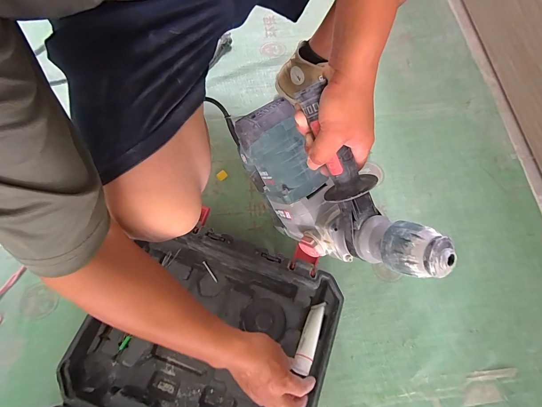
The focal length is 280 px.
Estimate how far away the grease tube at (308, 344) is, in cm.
49.6
